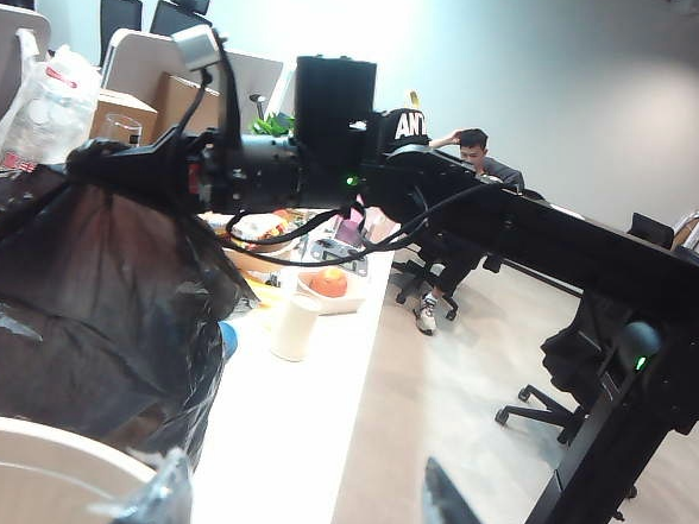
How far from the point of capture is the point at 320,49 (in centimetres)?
465.1

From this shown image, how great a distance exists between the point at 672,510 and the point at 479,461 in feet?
3.490

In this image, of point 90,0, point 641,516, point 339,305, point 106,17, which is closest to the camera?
point 339,305

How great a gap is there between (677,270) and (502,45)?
15.651ft

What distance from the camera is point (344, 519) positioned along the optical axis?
1713 mm

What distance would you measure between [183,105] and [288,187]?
3.327 feet

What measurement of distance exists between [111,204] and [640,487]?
297.1cm

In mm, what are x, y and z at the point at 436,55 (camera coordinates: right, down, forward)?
(757, -1792, 4680)

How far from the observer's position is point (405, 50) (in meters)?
4.667

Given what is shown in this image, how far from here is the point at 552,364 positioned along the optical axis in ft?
8.734

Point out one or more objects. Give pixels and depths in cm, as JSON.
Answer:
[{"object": "cluttered desk", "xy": [312, 284], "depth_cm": 112.5}]

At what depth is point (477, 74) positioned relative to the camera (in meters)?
4.714

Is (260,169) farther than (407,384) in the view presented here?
No

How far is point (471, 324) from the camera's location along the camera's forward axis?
3721 millimetres

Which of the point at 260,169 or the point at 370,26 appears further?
the point at 370,26

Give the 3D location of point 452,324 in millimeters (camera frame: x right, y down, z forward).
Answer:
(685, 420, 3580)

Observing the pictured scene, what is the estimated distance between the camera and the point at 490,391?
9.570 feet

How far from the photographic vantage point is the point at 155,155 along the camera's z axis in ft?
1.217
